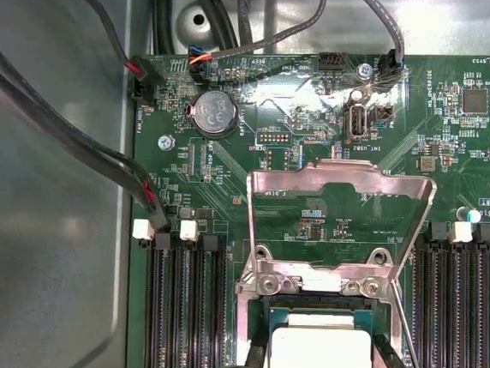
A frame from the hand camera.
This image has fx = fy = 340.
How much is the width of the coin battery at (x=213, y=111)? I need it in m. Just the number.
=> 0.023
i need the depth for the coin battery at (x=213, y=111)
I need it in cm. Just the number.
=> 15.9
